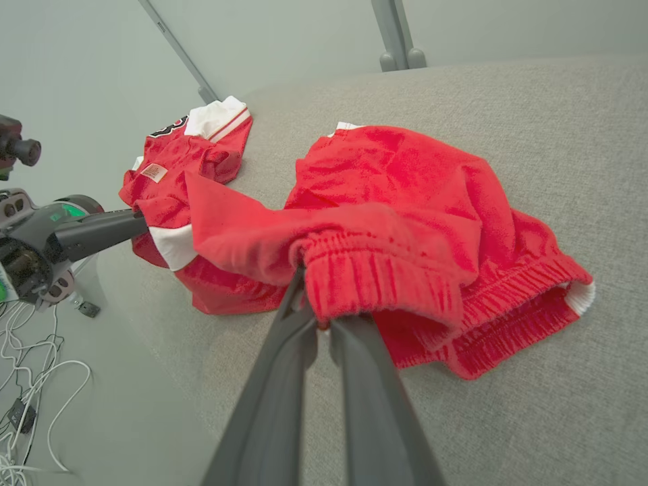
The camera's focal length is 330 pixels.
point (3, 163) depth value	20 centimeters
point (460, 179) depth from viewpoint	20 centimeters
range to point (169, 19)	106 centimeters
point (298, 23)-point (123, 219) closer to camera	Point (123, 219)
